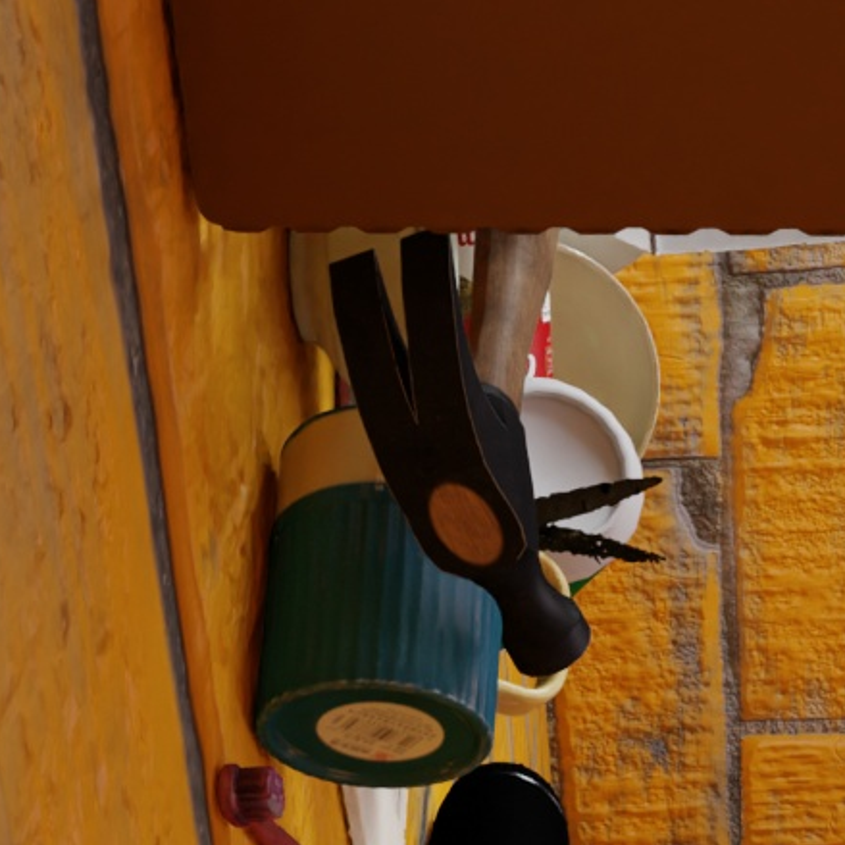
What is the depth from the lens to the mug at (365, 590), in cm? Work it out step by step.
Edges: (355, 409), (329, 781)
Real size parallel to the image plane ~ 12.8 cm
Apparent size = sqrt((355 - 329)**2 + (781 - 409)**2) = 373 px
Focal length ~ 1770 px
Depth = focal length * real size / apparent size = 1770 * 12.8 / 373 = 60.7 cm
